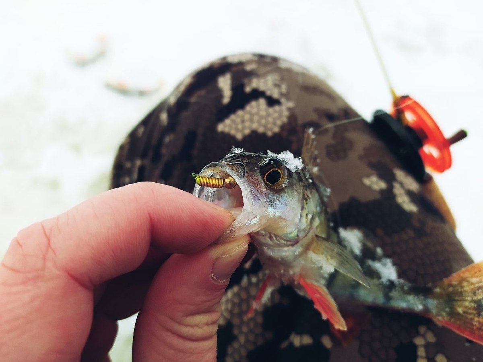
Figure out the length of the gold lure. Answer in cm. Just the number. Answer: 1.3
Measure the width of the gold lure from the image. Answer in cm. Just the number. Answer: 0.3
